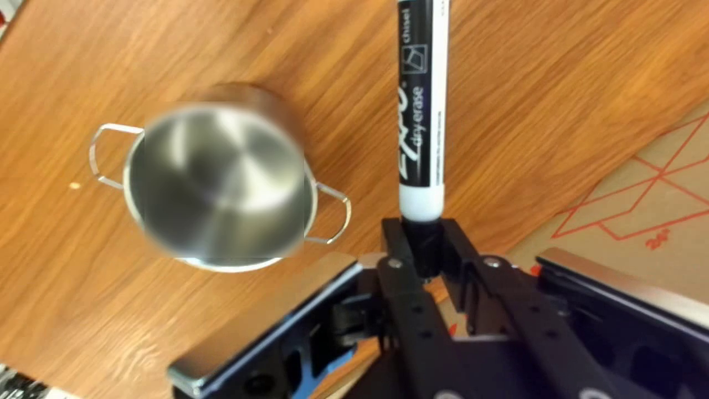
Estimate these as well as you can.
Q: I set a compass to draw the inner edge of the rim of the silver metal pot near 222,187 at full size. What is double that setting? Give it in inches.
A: 3.6
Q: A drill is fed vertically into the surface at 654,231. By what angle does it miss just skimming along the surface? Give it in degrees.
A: 5
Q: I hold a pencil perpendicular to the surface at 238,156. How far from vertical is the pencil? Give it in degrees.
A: 2
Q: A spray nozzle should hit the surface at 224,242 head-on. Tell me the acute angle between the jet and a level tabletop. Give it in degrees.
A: 0
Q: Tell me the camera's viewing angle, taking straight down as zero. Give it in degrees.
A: 27
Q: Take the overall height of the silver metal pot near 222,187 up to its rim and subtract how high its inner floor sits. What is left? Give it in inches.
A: 2.7
